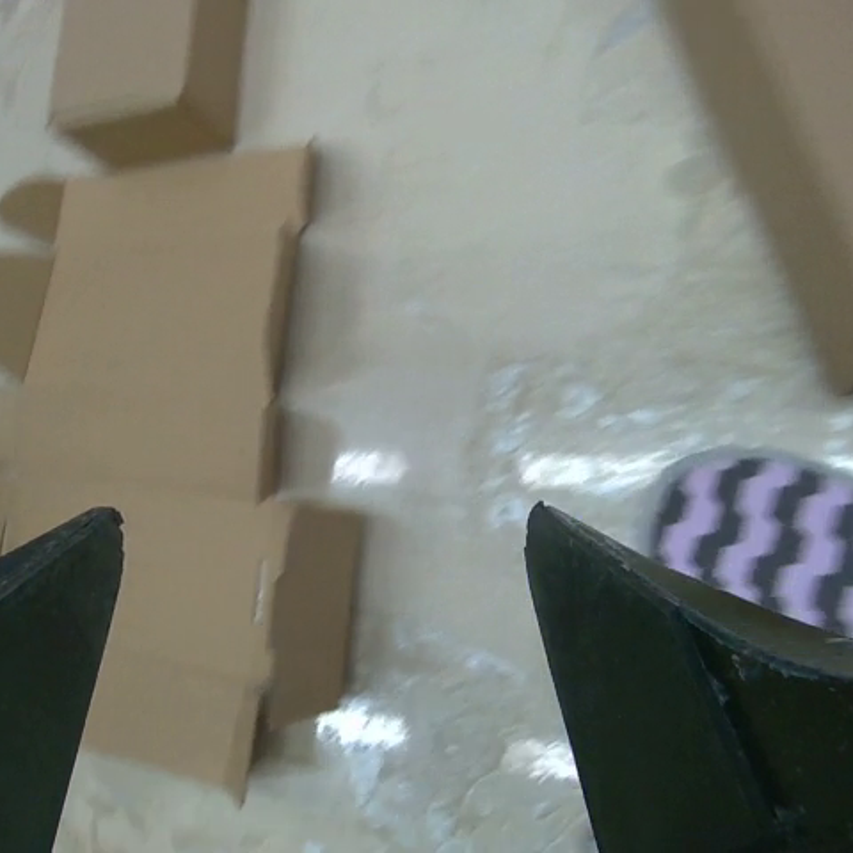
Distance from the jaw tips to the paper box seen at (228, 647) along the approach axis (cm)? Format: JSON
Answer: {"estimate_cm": 5.9}
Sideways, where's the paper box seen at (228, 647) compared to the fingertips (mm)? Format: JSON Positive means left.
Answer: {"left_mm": 47}
